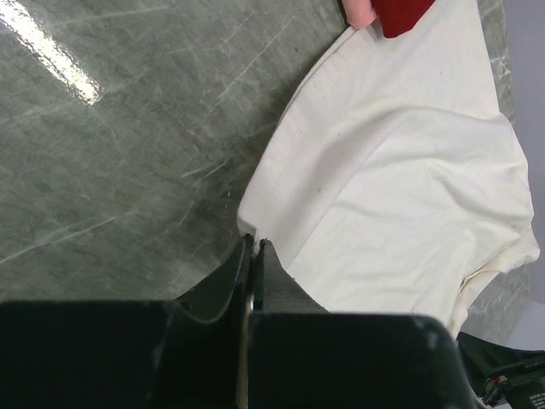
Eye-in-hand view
Input: What is the direct line distance between pixel <542, 93> and pixel <325, 296>?
1) 207 millimetres
2) 442 millimetres
3) 944 millimetres
Output: 2) 442 millimetres
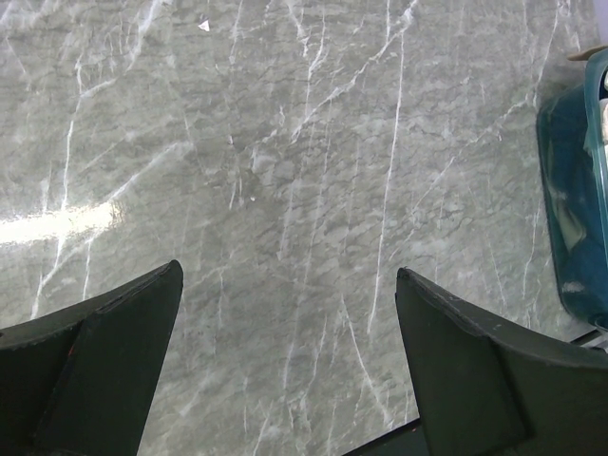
Input: What is the direct line distance between pixel <559, 252> and pixel <403, 74>?
1) 307 millimetres
2) 36 millimetres
3) 151 millimetres
4) 74 millimetres
Output: 1) 307 millimetres
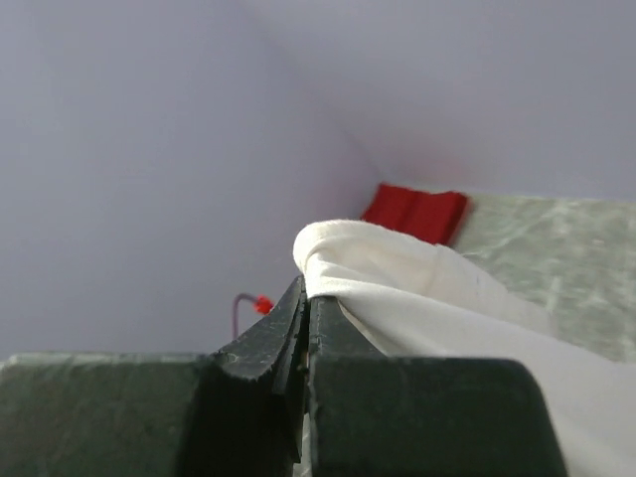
Input: What is the direct line distance between pixel <82, 51> and pixel <140, 341>?
1) 250 millimetres
2) 1095 millimetres
3) 524 millimetres
Output: 3) 524 millimetres
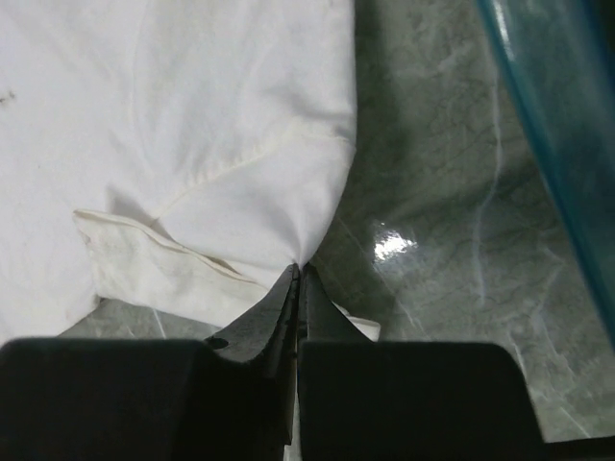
Input: What is the direct line distance between pixel <160, 271> and pixel <150, 74>?
1) 116 millimetres
2) 62 millimetres
Output: 1) 116 millimetres
